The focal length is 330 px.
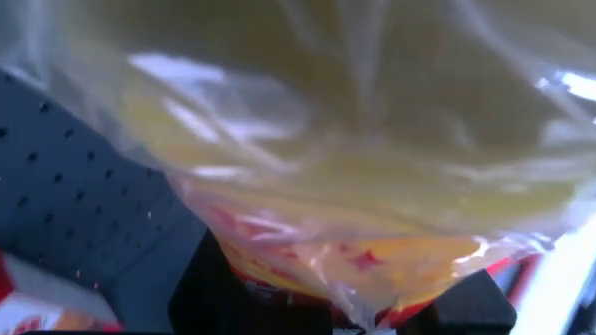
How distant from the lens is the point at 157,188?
0.30 meters

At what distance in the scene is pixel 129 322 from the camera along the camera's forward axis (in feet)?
0.98

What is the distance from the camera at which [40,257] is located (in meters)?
0.25

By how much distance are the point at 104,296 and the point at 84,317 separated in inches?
2.71

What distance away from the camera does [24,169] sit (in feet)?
0.67

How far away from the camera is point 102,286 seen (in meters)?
0.31

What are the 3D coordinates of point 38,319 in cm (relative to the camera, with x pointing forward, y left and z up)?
(21.0, 16.7, -9.8)

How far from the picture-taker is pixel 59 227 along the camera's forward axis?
24.6 centimetres

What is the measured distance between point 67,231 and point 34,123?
0.10m

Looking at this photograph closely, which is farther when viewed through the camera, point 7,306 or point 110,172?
point 110,172

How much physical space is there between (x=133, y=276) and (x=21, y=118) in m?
0.19

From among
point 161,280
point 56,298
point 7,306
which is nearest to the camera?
point 7,306

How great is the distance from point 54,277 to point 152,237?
0.301 feet

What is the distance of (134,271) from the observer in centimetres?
32.5

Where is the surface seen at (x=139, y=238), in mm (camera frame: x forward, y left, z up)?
(318, 154, -69)

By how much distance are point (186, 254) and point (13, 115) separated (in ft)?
0.64

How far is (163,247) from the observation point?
1.112 ft

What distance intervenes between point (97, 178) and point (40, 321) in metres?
0.10

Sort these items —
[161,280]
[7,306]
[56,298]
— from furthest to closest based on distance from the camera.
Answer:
[161,280]
[56,298]
[7,306]

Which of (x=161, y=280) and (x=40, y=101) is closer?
(x=40, y=101)

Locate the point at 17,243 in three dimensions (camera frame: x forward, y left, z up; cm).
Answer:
(22.8, 19.6, -5.3)

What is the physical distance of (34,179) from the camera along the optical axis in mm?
214

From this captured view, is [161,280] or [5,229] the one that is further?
[161,280]
